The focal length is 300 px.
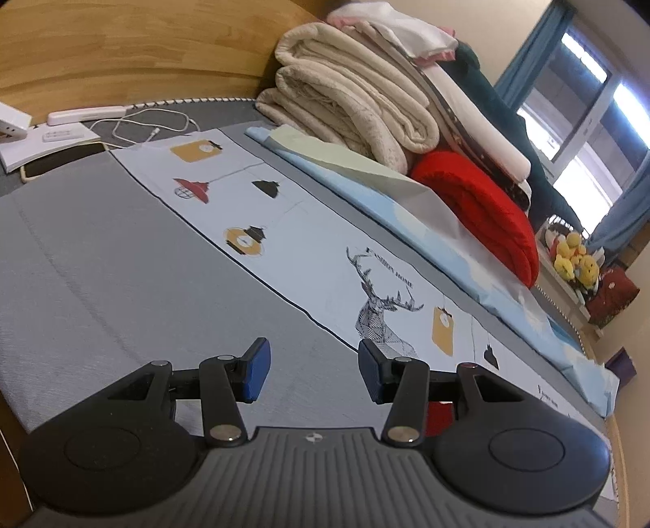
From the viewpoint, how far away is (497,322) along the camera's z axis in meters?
0.747

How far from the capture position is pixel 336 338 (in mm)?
412

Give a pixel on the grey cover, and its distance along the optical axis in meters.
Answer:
(122,264), 0.315 meters

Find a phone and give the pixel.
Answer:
(61, 161)

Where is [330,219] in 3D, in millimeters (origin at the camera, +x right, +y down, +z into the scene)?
(28, -110, 643)

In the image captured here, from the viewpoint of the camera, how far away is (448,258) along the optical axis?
798 mm

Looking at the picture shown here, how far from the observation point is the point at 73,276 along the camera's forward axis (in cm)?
26.6

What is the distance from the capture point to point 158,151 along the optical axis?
498 millimetres

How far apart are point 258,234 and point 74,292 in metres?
0.299

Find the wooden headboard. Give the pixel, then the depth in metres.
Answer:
(122,49), 0.397 metres

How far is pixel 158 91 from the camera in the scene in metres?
0.591

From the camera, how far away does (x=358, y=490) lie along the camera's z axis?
4.4 cm

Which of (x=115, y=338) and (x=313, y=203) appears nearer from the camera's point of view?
(x=115, y=338)

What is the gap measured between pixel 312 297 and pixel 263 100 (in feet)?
2.625

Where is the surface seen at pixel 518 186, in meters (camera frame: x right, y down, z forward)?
(0.684, -0.287, 0.840)

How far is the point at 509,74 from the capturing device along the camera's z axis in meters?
1.309

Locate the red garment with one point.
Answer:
[440,418]

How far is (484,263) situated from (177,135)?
0.943 m

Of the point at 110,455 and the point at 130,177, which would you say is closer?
the point at 110,455

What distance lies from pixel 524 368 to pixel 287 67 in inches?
45.01

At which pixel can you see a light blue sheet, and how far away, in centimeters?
(365, 183), 79.6 centimeters

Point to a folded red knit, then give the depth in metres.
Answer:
[479, 203], 0.800 metres
